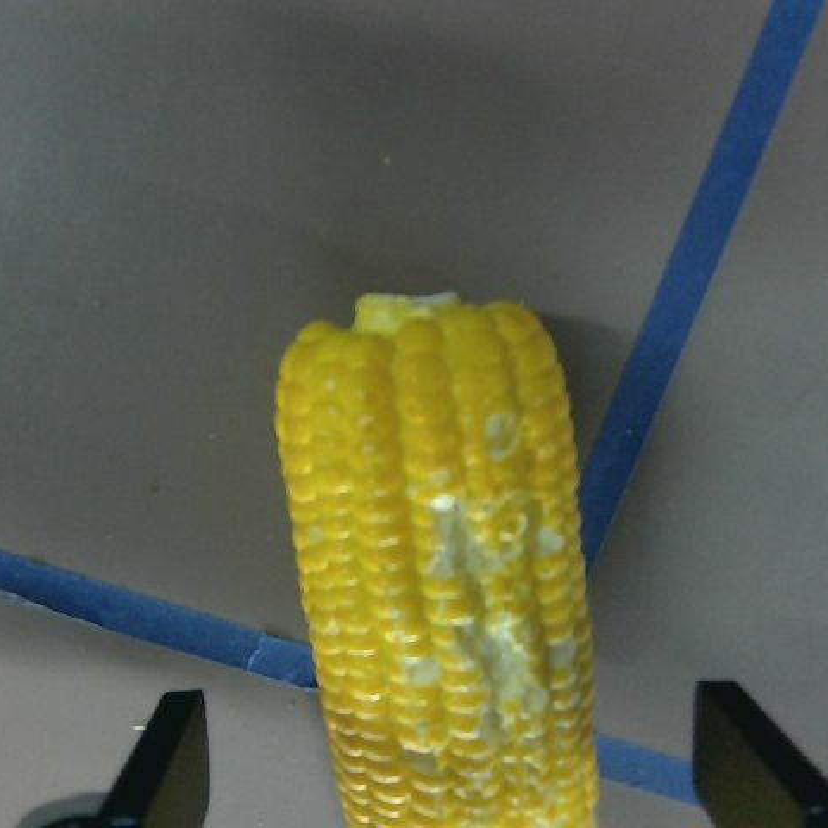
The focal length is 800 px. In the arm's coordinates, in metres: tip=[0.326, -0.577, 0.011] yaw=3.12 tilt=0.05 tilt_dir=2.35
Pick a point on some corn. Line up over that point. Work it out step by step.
Corn: pixel (421, 423)
Where the gripper would land: (444, 704)
Error right in the picture: about -0.006 m
Error up in the picture: about 0.062 m
Picture right, in the arm's axes = (cos(yaw), sin(yaw)) = (cos(3.12), sin(3.12)) = (-1.000, 0.022)
Picture up, in the arm's axes = (-sin(yaw), cos(yaw)) = (-0.022, -1.000)
Move = error right * picture right + error up * picture up = -0.006 * (-1.000, 0.022) + 0.062 * (-0.022, -1.000) = (0.005, -0.062) m
Goal = tip + move = (0.326, -0.577) + (0.005, -0.062) = (0.331, -0.639) m
Distance to move = sqrt(0.005^2 + (-0.062)^2) = 0.062 m
Lined up before moving (within 0.02 m)? 0.062 >= 0.02, so no
